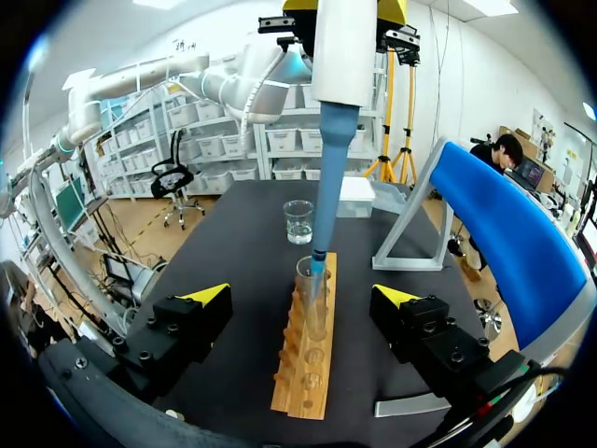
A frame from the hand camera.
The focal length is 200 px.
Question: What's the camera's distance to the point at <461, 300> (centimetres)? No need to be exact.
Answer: Depth: 27cm.

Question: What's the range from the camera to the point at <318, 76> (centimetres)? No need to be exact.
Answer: 6cm, roughly.

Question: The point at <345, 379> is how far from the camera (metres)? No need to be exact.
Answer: The depth is 0.20m.

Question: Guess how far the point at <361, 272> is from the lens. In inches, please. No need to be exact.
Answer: It's 15in away.

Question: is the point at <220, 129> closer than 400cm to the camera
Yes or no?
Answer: yes

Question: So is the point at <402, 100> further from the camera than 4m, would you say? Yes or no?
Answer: no

